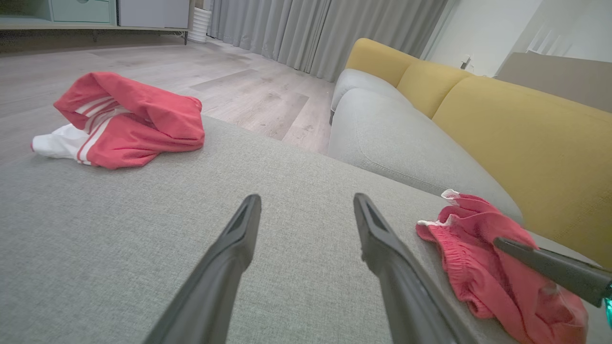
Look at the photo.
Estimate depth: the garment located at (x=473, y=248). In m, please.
0.24m
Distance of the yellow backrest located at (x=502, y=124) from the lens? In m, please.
0.94m
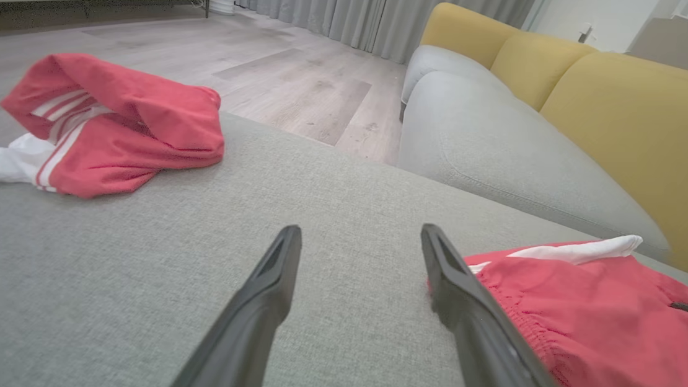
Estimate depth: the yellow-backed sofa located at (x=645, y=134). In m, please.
0.79m
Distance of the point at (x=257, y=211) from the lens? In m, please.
0.26m
